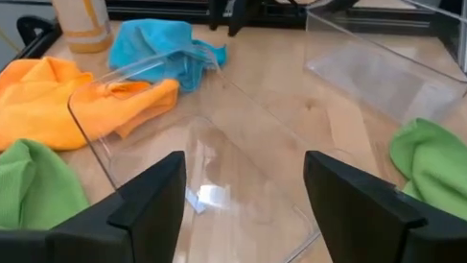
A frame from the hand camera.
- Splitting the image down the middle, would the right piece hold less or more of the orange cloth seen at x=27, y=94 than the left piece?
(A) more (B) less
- (B) less
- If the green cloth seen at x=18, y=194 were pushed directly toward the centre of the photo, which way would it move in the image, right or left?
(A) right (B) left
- (A) right
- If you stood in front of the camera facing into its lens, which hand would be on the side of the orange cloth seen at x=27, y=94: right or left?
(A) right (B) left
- (A) right
